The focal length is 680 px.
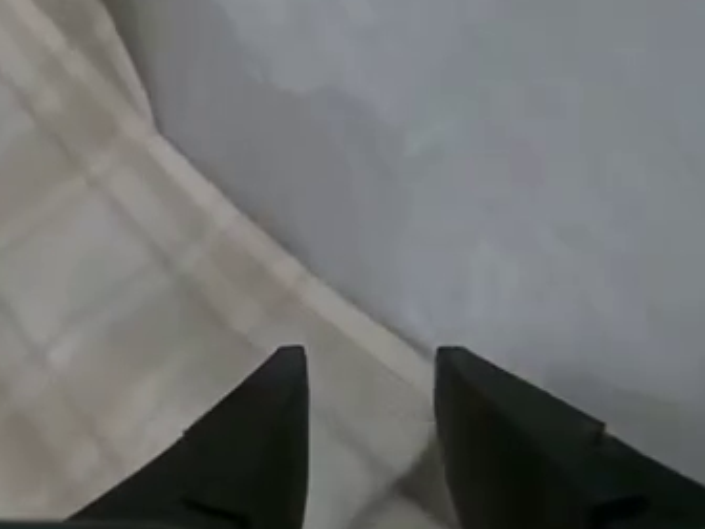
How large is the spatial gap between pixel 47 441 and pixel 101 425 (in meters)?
0.02

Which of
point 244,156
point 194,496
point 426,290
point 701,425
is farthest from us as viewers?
point 244,156

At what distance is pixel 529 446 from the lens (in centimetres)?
7.4

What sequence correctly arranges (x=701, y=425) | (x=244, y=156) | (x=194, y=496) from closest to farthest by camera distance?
(x=194, y=496) → (x=701, y=425) → (x=244, y=156)

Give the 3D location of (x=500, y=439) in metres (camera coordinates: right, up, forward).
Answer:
(0.018, -0.021, 0.082)

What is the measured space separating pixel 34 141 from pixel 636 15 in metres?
0.18

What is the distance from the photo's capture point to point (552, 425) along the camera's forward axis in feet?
0.25

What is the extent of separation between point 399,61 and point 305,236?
0.05 metres

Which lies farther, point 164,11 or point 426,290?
point 164,11

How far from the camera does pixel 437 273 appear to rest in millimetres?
151

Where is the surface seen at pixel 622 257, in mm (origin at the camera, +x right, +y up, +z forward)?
(52, 1, 134)

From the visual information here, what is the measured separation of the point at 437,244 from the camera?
0.15 metres

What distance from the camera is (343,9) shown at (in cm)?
17.7

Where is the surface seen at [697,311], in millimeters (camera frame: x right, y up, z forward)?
(62, -9, 126)

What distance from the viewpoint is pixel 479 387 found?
0.292 ft

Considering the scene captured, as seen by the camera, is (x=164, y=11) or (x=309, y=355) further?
(x=164, y=11)

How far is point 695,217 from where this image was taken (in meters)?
0.13

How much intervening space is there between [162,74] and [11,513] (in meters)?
0.14

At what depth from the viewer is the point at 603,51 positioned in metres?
0.14

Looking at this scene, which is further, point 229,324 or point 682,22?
point 229,324

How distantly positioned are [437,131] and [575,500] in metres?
0.11

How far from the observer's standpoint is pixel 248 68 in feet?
0.62
